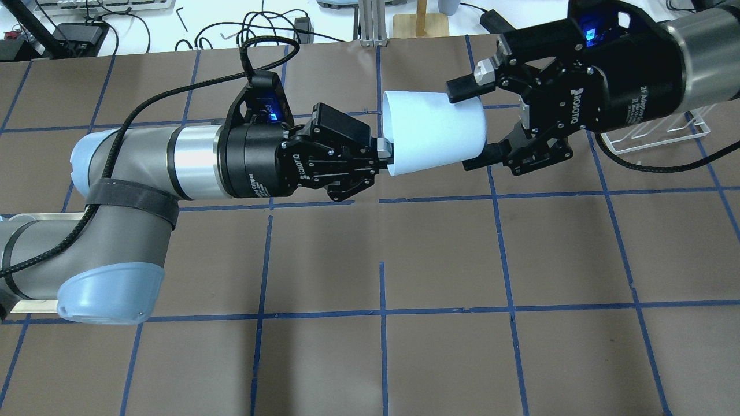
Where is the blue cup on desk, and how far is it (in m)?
(447, 7), 1.181 m
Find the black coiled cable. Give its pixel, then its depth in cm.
(255, 19), 122.8 cm
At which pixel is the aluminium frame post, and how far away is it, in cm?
(373, 13), 97.0 cm
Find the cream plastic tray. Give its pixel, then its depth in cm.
(28, 306), 82.3 cm
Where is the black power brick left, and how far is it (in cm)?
(77, 33), 123.0 cm
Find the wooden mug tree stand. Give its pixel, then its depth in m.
(422, 23), 1.161 m
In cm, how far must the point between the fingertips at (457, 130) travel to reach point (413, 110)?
5.3
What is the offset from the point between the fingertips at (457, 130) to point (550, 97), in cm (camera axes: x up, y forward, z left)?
1.8, -4.6, -6.6
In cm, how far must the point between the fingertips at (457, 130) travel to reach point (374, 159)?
8.3
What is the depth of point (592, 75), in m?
0.32
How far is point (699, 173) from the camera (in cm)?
87.0
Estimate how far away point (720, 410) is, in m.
0.69
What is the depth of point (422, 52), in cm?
104.6
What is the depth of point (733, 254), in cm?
79.7
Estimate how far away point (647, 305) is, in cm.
76.7
